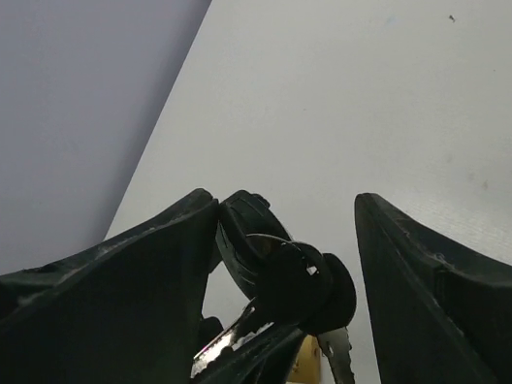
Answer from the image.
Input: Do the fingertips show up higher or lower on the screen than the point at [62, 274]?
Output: higher
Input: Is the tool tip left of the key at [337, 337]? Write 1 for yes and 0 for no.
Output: 1
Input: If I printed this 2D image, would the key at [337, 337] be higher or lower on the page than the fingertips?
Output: lower
